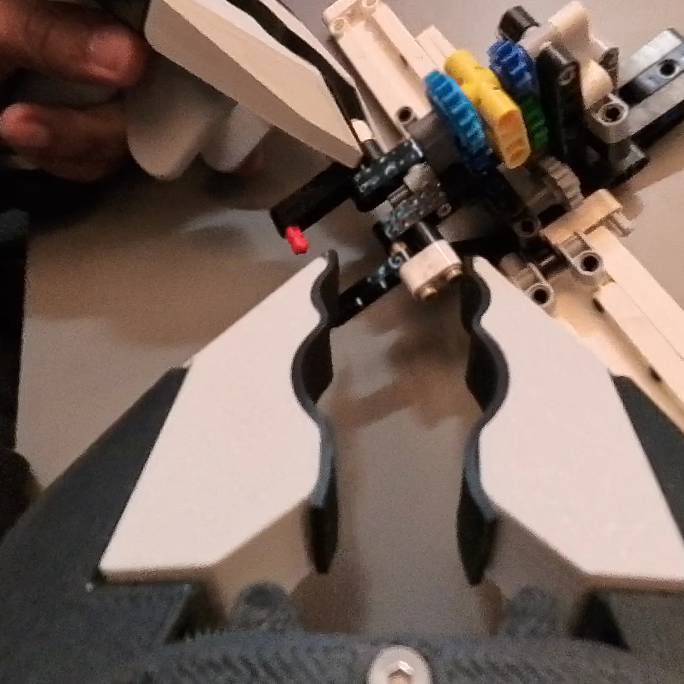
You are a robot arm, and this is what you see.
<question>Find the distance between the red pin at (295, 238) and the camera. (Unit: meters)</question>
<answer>0.156 m</answer>
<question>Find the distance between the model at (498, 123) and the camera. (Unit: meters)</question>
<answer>0.122 m</answer>
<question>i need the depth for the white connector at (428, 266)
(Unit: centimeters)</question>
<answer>13.6 cm</answer>
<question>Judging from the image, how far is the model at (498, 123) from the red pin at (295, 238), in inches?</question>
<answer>2.5 in</answer>
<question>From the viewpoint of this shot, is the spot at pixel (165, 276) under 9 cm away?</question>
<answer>no</answer>
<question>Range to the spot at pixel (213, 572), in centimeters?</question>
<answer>6.7 cm</answer>
